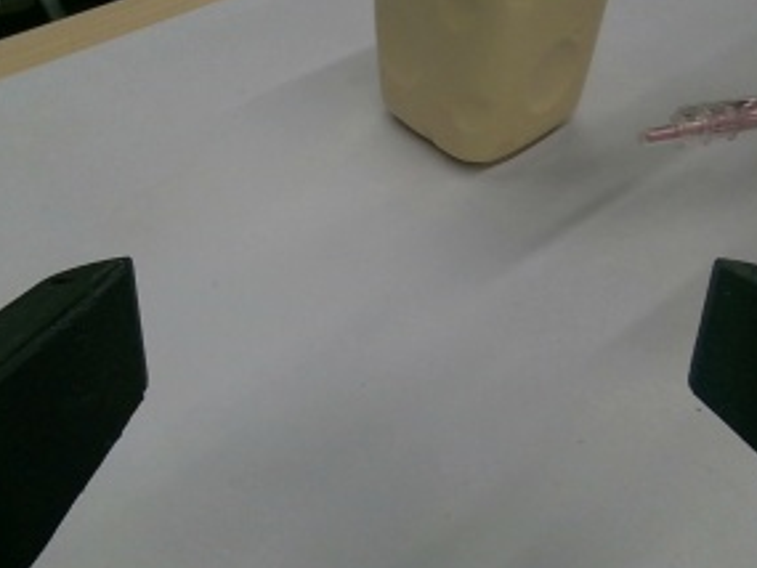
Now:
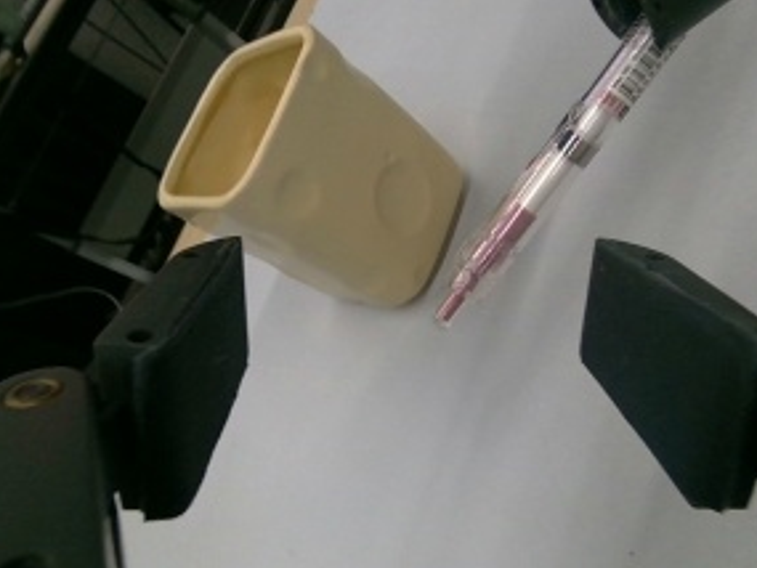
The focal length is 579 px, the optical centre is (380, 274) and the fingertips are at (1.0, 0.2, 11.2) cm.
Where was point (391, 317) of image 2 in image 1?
[448, 172]
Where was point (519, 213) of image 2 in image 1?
out of view
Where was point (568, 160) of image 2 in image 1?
out of view
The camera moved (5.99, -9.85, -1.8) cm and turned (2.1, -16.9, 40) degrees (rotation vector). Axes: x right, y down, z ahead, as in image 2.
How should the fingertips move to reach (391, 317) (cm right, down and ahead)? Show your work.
Match in image 1: (448, 172)
Lens distortion: small
Without the rotation = (448, 172) rotated by (-2.1, 16.9, -40) degrees = (535, 107)
Parallax in y = 107 - 317 = -210 px
Pixels from centre = 107 - 274 = -167 px
Depth = (focal length · move down - pixels from centre · move ahead) / parallax = (579 · (-9.85) - (-167) · (-1.8)) / (-210) = (-5703.15 - 300.6) / (-210) = -6003.75 / (-210) = 28.6 cm
Right of the camera = (x - centre x) · depth / focal length = (391 - 380) · 28.6 / 579 = 0.5 cm
Down from the camera = (y - centre y) · depth / focal length = (317 - 274) · 28.6 / 579 = 2.1 cm
Offset = (right, down, depth) - fingertips = (0.5, 2.1, 28.6) - (1.0, 0.2, 11.2) = (-0.5, 1.9, 17.4) cm
Would the fingertips close on that exact spot? no
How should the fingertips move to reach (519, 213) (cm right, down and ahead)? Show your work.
Match in image 1: out of view, so can't triangulate
Depth by eye ≈ 14.6 cm
Right of the camera = (x - centre x) · depth / focal length = (519 - 380) · 14.6 / 579 = 3.5 cm
Down from the camera = (y - centre y) · depth / focal length = (213 - 274) · 14.6 / 579 = -1.5 cm
Offset = (right, down, depth) - fingertips = (3.5, -1.5, 14.6) - (1.0, 0.2, 11.2) = (2.5, -1.7, 3.4) cm
Would the fingertips close on that exact spot? no
